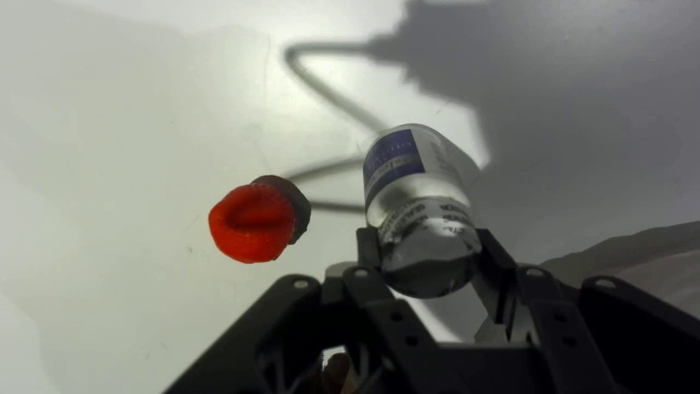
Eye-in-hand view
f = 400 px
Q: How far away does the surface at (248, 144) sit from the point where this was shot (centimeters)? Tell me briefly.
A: The surface at (248, 144) is at a depth of 23.2 centimetres.
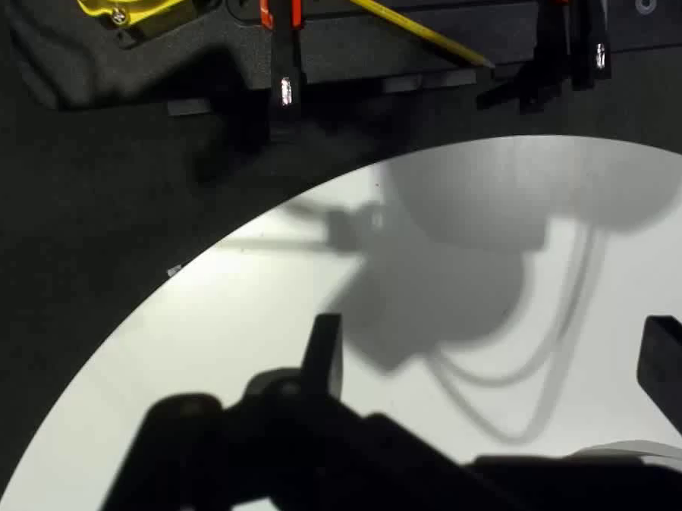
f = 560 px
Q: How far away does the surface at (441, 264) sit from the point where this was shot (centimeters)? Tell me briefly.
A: The surface at (441, 264) is at a depth of 46.5 centimetres.
